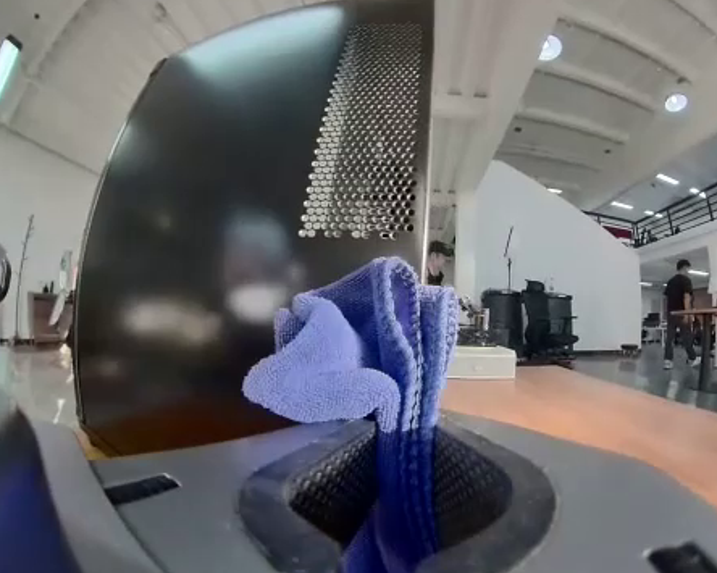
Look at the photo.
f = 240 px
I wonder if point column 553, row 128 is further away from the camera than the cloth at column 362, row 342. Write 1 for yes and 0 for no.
1
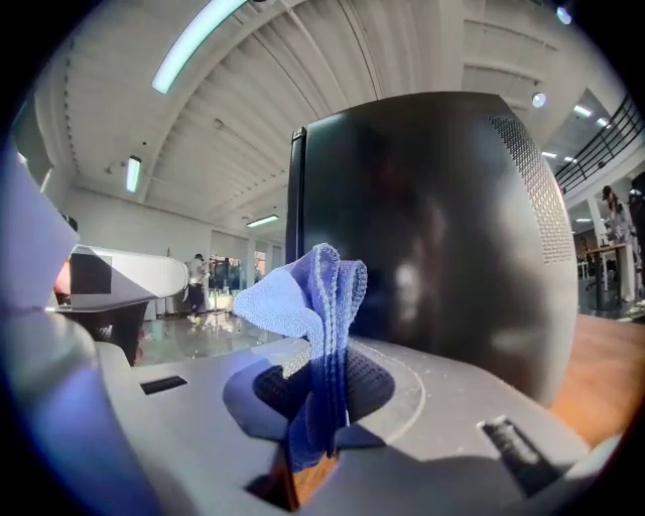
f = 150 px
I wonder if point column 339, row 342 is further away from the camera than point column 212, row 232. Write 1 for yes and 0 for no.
0
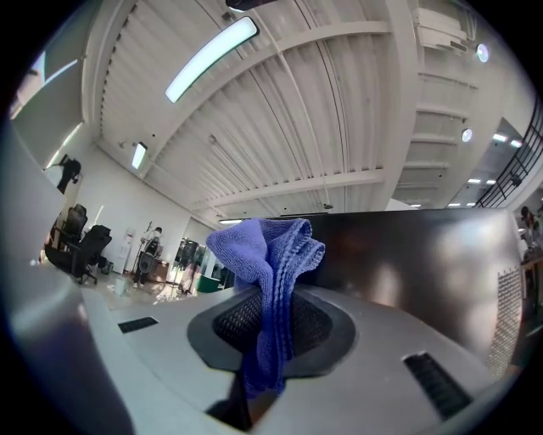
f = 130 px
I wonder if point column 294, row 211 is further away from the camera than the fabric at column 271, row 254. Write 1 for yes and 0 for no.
1
